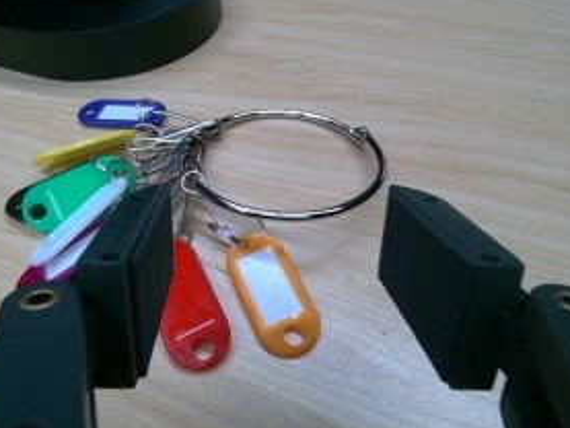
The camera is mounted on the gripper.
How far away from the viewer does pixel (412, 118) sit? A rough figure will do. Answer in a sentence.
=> I'd estimate 229 mm.
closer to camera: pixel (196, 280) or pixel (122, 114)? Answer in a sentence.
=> Pixel (196, 280) sits closer.
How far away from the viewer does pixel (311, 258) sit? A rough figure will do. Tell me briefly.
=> 171 mm or so.
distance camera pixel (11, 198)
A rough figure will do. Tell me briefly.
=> Maybe 180 mm.
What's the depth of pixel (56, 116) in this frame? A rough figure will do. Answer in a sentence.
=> I'd say 223 mm.
